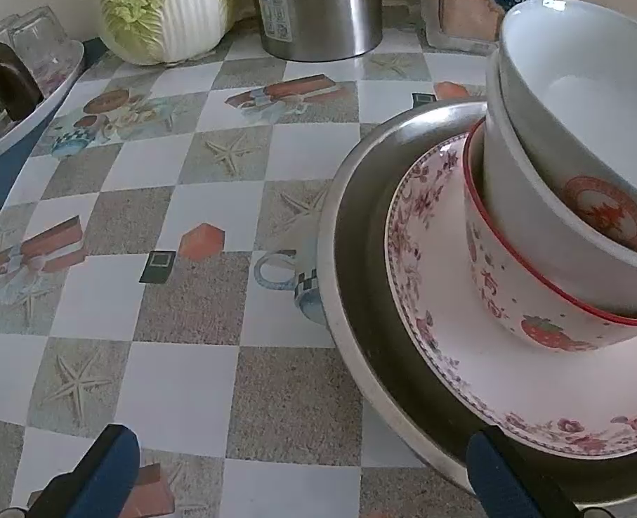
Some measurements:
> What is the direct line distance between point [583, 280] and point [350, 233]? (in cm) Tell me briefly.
Between point [583, 280] and point [350, 233], the distance is 10cm.
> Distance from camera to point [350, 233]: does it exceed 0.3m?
No
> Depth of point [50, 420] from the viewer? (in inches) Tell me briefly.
Seen from the camera, point [50, 420] lies at a depth of 8in.
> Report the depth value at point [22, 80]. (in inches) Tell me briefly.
Relative to the camera, point [22, 80] sits at a depth of 14in.
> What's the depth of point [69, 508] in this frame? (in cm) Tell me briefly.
In this image, the depth of point [69, 508] is roughly 6cm.
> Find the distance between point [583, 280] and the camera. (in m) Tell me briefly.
Point [583, 280] is at a depth of 0.11m.
